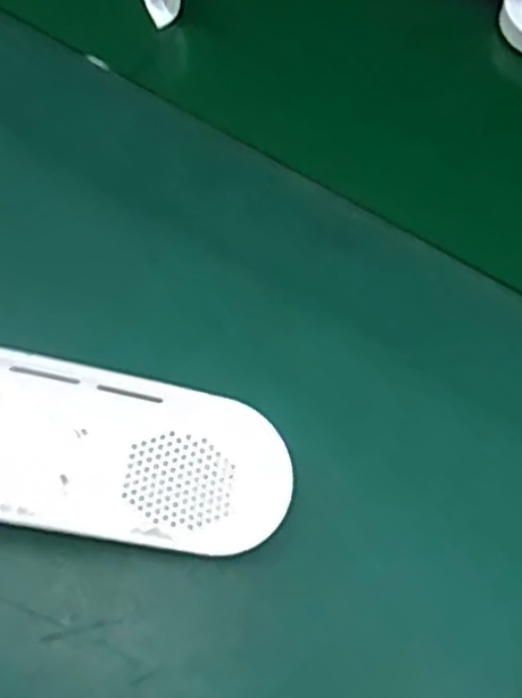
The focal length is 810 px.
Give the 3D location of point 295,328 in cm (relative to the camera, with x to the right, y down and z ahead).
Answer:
(1.3, -0.8, 30.8)

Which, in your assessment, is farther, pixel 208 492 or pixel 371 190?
pixel 371 190

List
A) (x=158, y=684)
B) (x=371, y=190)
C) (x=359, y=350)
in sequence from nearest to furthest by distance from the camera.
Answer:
1. (x=158, y=684)
2. (x=359, y=350)
3. (x=371, y=190)

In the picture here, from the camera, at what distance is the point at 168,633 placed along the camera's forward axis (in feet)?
0.894

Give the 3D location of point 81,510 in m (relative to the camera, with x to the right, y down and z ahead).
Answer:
(-0.059, 0.053, 0.270)

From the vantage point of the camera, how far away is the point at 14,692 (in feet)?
0.874

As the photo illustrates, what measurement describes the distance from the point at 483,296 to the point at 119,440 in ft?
0.481

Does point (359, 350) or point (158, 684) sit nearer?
point (158, 684)

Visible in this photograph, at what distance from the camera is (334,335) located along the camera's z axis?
0.306m

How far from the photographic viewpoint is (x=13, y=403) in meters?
0.273

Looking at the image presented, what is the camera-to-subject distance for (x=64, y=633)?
0.273 m

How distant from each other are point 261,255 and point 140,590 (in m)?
0.131

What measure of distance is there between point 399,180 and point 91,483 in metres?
0.225

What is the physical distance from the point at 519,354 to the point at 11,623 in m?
0.201

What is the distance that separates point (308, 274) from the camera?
31.5cm

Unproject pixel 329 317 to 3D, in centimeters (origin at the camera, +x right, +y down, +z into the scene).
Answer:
(2.6, -1.2, 30.9)

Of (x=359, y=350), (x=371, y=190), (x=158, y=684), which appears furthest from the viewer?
(x=371, y=190)

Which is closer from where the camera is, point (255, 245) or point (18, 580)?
point (18, 580)

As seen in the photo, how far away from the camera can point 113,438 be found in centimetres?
28.1

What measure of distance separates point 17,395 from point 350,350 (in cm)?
11.9

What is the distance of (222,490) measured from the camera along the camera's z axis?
0.941 feet

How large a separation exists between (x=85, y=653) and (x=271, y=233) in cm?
16.5

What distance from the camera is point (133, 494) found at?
0.278 m
